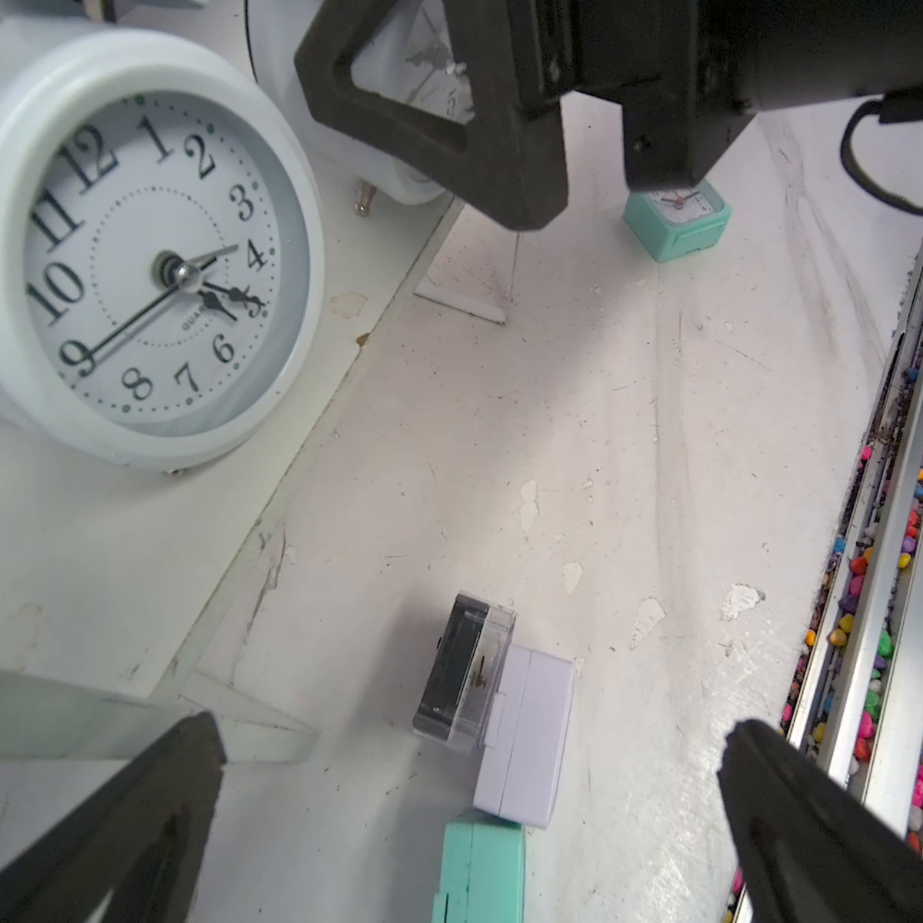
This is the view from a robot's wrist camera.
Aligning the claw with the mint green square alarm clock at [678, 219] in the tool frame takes 15.7 cm right and 5.9 cm up.
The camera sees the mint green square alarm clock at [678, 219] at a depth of 41.0 cm.
